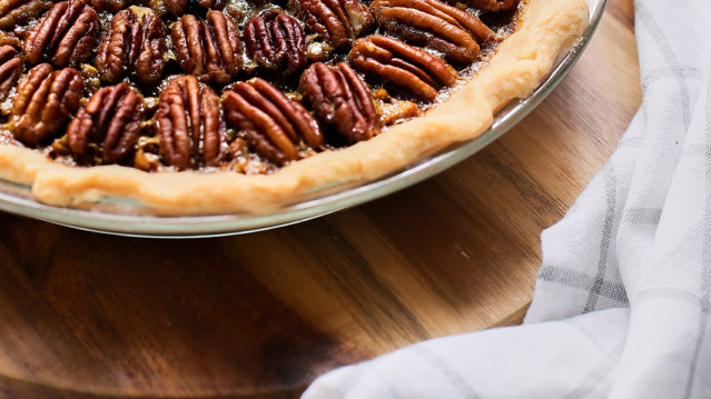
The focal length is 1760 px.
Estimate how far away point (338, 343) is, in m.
0.393
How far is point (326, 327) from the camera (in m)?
0.395
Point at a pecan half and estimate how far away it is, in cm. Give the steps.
Pixel: (432, 25)
Edges: (372, 2), (487, 42)
Size in the image = sqrt((487 - 372)**2 + (42 - 2)**2) = 122 px
Real size ~ 3.0 cm
Distance = focal length * real size / size in the image = 1760 * 3.0 / 122 = 43.3 cm
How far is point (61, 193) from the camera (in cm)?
38.5
